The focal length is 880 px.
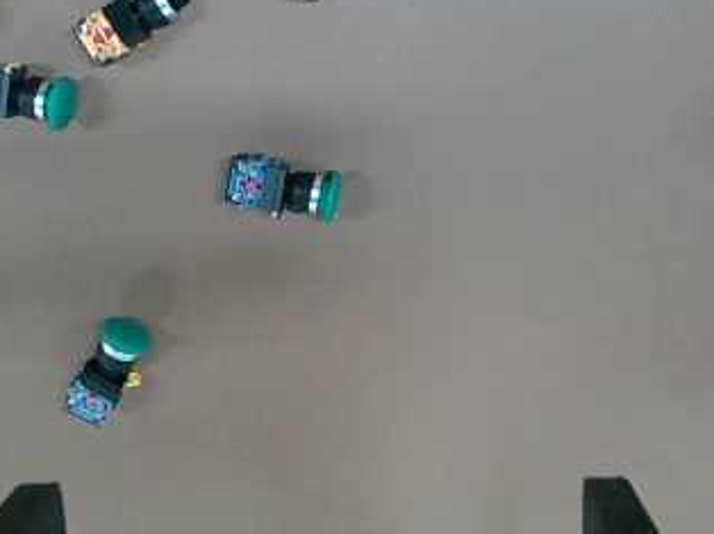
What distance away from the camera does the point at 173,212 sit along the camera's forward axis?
65.3cm

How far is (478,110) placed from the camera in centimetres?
62.3

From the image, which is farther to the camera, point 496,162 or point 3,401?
point 3,401

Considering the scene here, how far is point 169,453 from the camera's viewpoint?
0.717m

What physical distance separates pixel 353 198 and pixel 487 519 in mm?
286

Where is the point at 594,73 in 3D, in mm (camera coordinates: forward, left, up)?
(612, -170, 138)

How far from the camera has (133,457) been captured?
0.718 meters

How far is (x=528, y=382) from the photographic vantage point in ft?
2.263

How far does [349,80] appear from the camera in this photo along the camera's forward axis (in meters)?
0.618

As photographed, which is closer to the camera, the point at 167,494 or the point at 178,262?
the point at 178,262

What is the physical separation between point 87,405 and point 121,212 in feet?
0.482

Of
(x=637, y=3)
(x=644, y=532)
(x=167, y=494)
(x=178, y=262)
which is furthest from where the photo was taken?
(x=167, y=494)

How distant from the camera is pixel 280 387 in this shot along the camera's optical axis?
696 millimetres

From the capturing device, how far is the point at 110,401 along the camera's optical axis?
0.675m

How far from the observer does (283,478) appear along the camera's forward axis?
28.39 inches

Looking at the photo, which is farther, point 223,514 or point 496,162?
point 223,514

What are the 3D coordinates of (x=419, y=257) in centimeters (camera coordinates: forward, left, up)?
(65.9, -4.7, 0.8)

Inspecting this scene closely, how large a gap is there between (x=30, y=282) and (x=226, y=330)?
15.1 centimetres

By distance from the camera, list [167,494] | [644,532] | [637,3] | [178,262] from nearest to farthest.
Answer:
[644,532] → [637,3] → [178,262] → [167,494]

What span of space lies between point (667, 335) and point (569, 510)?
0.165 meters

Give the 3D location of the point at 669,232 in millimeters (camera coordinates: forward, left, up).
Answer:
(649, -233, 26)

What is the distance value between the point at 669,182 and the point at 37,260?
473 millimetres

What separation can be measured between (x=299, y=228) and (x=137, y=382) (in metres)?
0.177
